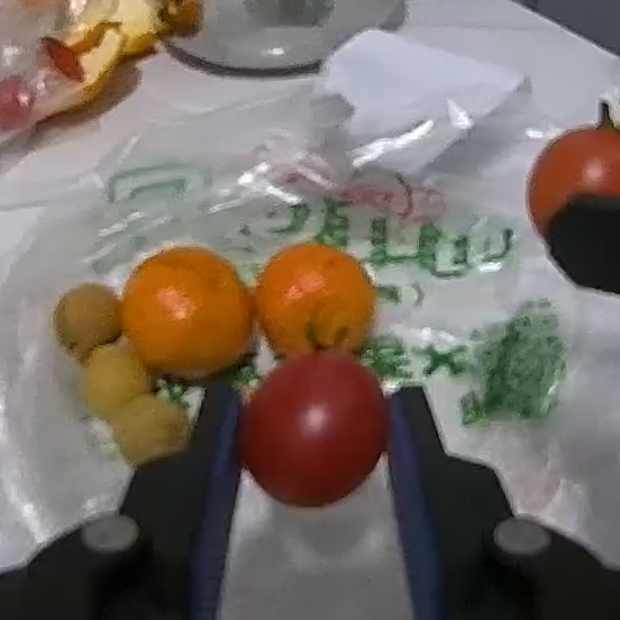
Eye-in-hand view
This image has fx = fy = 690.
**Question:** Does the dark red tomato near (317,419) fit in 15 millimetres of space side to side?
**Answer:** No.

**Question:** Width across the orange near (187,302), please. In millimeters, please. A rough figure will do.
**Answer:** 43 millimetres.

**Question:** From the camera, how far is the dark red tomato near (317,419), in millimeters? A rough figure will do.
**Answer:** 112 millimetres.

